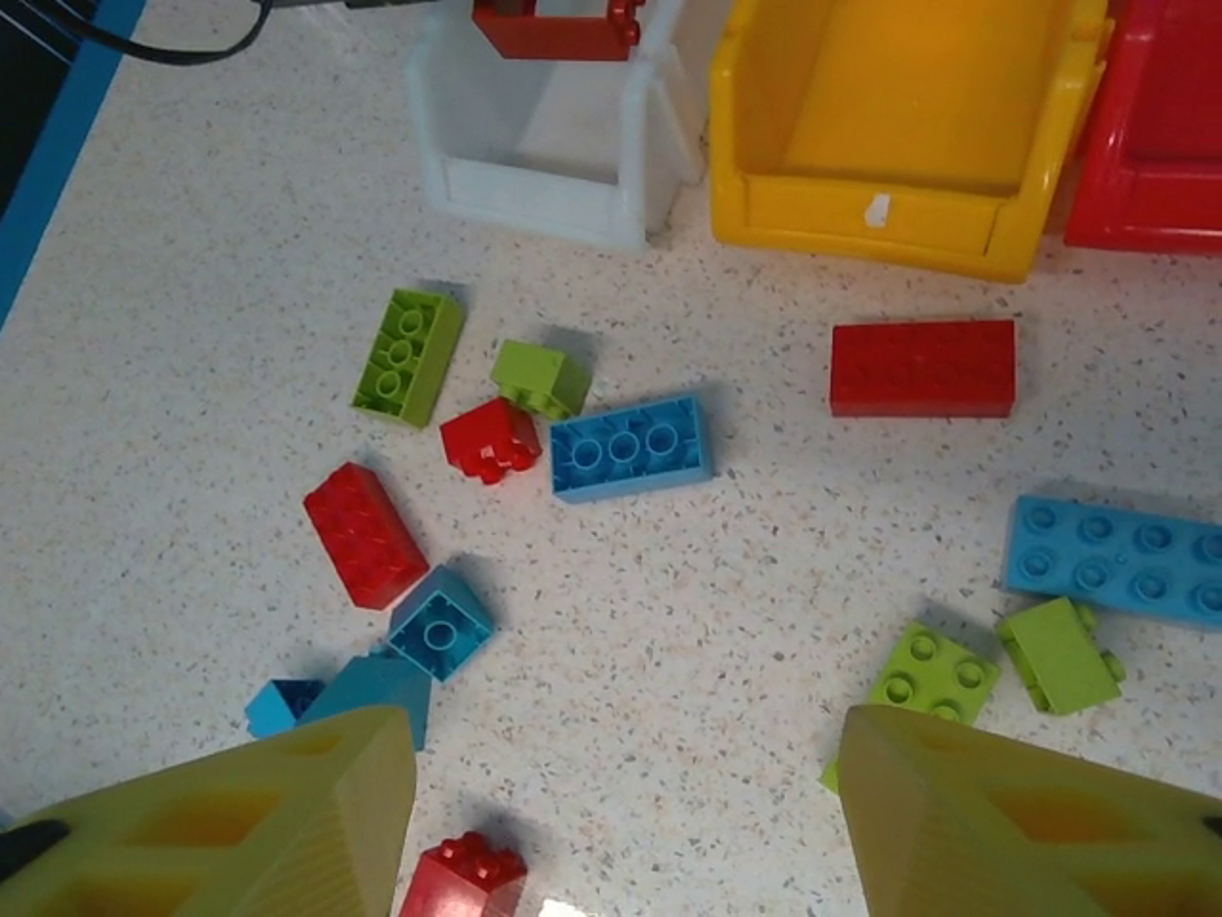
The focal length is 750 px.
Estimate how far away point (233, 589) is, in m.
0.380
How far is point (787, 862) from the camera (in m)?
0.263
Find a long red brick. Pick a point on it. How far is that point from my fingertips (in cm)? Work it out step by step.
Where the fingertips would meet: at (624, 743), depth ≈ 9.3 cm
Long red brick: at (925, 367), depth ≈ 27.3 cm
Ahead = object depth − fingertip depth = 27.3 − 9.3 = 18.0 cm
Right of the fingertips ≈ 11.3 cm
Down from the fingertips ≈ -7.1 cm
Total distance = √(ahead² + right² + down²) = √(18.0² + 11.3² + (-7.1)²) = 22.4 cm
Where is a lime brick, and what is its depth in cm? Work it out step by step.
Location: (407, 356)
Edge pixels: (388, 418), (433, 292)
Apparent size = √((433 − 388)² + (418 − 292)²) = 134 px
Physical size ≈ 6.4 cm
Depth = focal length × physical size ÷ apparent size = 750 × 6.4 ÷ 134 = 35.8 cm
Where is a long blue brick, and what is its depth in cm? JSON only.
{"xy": [1117, 558], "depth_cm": 23.5}
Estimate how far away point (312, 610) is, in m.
0.360
